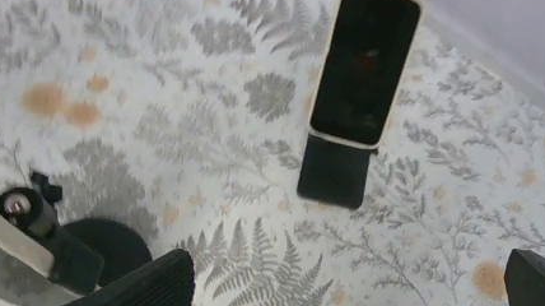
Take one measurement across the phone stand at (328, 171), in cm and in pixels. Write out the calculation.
Real span ≈ 6.9 cm
Opposite edges: (302, 165), (365, 180)
Apparent span = √((365 − 302)² + (180 − 165)²) = 65 px
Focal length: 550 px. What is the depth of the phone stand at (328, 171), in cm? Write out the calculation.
Depth = focal length × real span ÷ apparent span = 550 × 6.9 ÷ 65 = 58.4 cm
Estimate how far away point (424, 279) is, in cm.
56.9
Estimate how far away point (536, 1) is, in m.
0.619
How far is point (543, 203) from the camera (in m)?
0.632
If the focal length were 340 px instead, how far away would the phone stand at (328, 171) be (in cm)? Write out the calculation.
Depth = focal length × real span ÷ apparent span = 340 × 6.9 ÷ 65 = 36.1 cm
